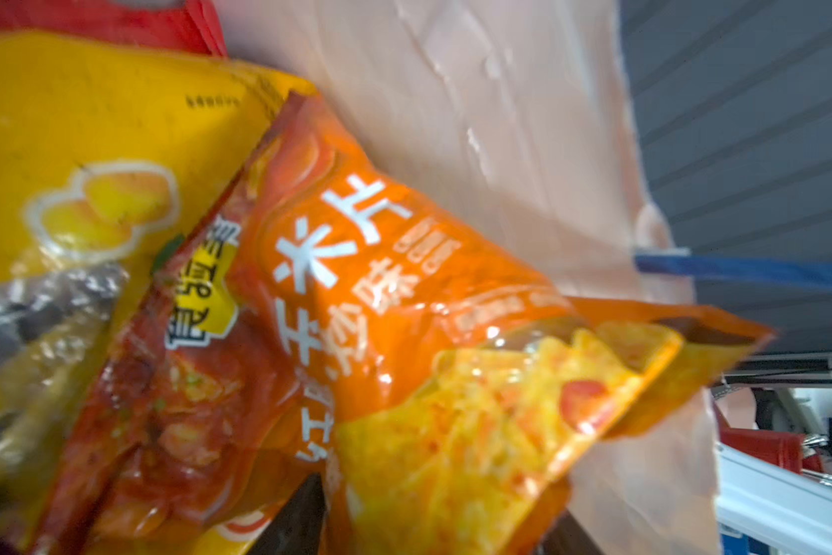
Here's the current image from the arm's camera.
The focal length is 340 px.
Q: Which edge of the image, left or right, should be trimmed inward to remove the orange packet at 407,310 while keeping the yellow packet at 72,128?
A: right
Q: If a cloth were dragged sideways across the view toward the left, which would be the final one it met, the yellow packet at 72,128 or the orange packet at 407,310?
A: the yellow packet
